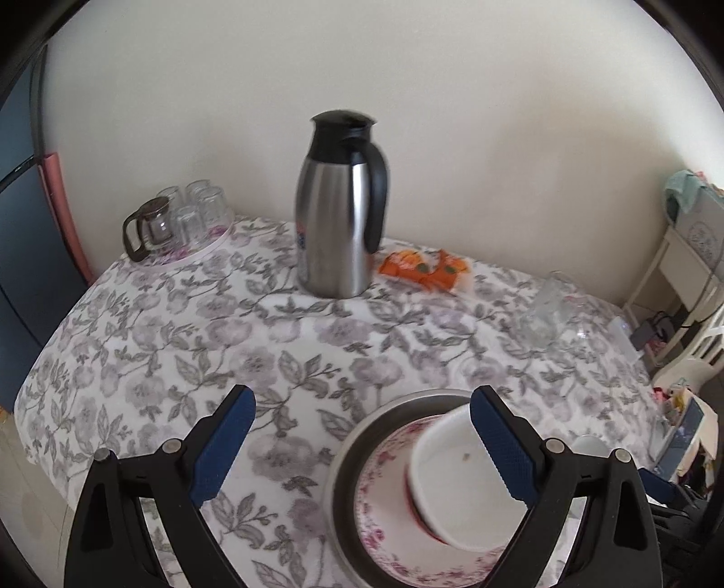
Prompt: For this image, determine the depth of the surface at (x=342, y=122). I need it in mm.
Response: 268

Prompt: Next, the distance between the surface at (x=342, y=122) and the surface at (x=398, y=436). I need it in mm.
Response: 344

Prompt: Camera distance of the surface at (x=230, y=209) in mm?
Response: 576

